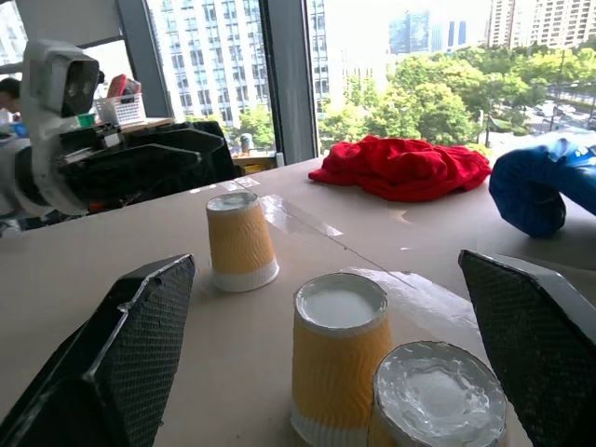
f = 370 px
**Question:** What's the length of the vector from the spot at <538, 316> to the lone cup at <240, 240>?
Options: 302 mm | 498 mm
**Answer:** 302 mm

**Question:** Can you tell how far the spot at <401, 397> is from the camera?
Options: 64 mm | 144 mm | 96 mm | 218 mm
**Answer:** 144 mm

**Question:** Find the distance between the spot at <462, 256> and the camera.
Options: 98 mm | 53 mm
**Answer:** 98 mm

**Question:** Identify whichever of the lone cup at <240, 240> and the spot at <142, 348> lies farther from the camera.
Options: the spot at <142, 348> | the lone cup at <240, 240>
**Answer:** the lone cup at <240, 240>

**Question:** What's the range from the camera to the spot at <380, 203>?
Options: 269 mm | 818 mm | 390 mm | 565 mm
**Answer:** 565 mm

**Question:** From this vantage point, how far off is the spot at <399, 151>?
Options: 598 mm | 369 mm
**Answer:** 598 mm

